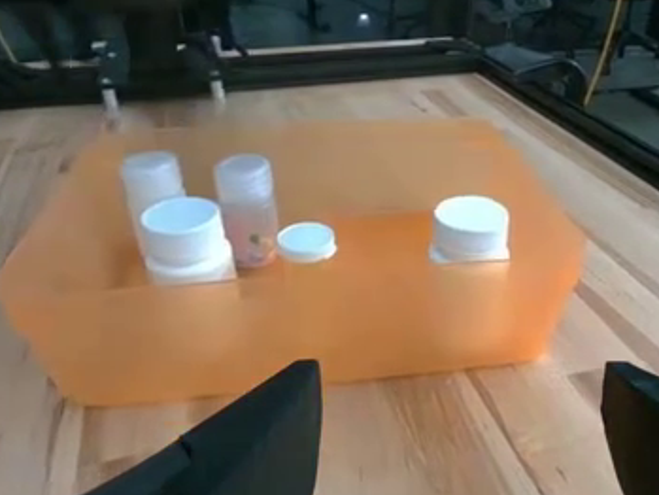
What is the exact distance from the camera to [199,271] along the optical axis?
28.8cm

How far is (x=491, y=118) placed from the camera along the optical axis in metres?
0.611

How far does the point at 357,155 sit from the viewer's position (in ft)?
1.368

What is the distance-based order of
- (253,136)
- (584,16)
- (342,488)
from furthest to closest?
1. (584,16)
2. (253,136)
3. (342,488)

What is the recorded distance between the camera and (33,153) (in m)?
0.564

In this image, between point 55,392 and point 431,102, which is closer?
point 55,392

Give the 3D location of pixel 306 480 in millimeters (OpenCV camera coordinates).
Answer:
(-3, 36, 93)

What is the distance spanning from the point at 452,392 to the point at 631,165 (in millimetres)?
315

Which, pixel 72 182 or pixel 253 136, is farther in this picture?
pixel 253 136

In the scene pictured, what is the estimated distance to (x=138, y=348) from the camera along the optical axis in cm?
26.8

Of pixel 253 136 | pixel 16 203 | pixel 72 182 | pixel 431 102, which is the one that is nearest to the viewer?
pixel 72 182

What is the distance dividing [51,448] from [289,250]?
0.430 feet

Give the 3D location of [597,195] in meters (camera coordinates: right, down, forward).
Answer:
(0.208, -0.041, 0.453)

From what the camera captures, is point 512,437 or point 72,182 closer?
point 512,437

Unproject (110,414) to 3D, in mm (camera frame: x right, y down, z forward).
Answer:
(-98, 76, 287)

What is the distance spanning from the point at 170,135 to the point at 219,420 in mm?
346

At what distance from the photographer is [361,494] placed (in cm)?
24.0

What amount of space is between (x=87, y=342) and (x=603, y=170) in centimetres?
41.5

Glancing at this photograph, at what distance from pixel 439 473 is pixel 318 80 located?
0.564 m

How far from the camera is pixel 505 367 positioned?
0.298 meters

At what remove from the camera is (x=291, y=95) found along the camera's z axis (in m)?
0.691

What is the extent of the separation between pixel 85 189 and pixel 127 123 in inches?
10.95

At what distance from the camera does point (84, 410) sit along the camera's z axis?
0.291 meters
